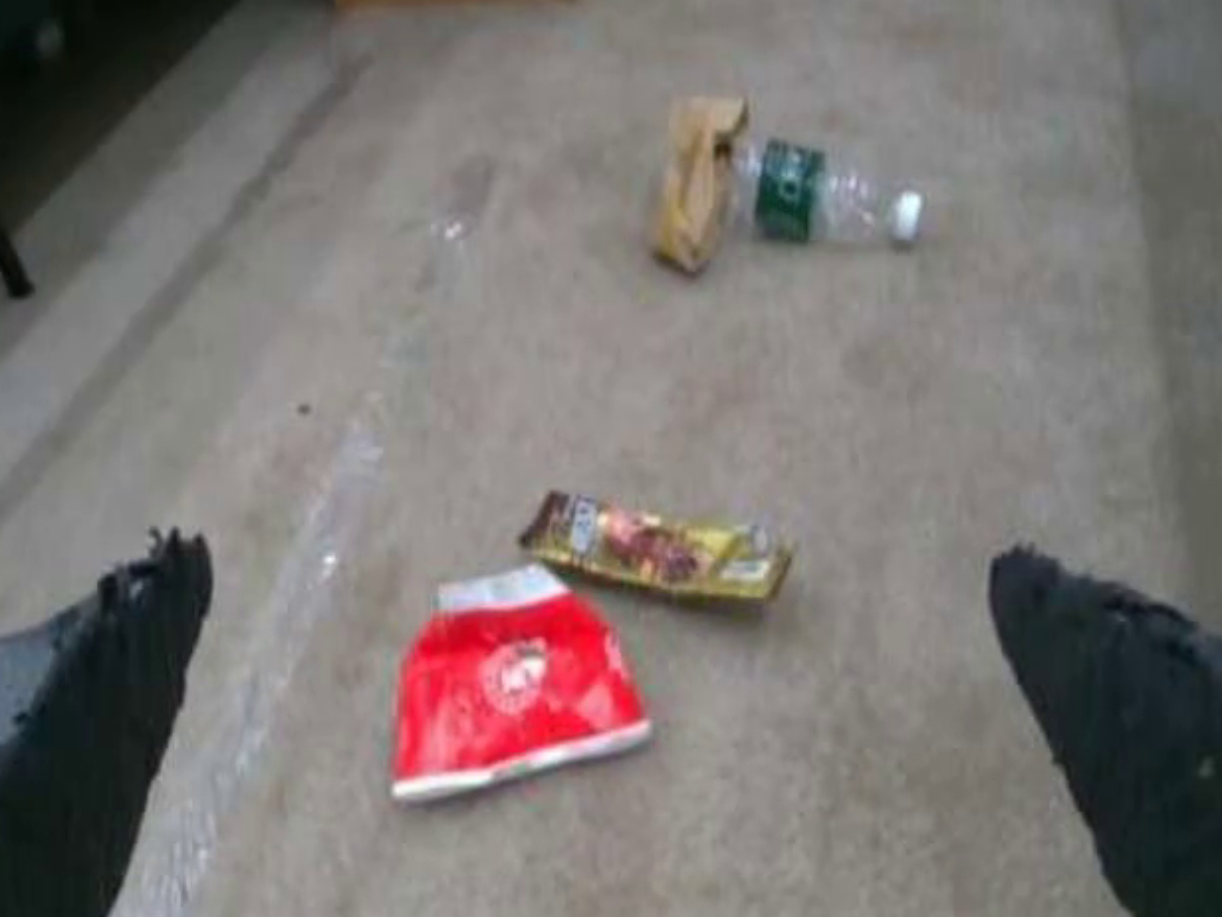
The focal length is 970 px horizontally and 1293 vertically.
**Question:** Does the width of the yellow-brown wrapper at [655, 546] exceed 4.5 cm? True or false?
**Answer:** True.

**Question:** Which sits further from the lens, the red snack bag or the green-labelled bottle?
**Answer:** The green-labelled bottle.

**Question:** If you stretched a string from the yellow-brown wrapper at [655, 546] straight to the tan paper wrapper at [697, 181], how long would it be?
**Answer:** 36.4 cm.

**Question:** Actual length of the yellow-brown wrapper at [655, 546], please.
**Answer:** 19.8 cm.

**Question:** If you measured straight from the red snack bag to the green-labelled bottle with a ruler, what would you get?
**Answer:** 50.8 cm.

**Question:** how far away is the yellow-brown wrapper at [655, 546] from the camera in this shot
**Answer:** 71.2 cm.

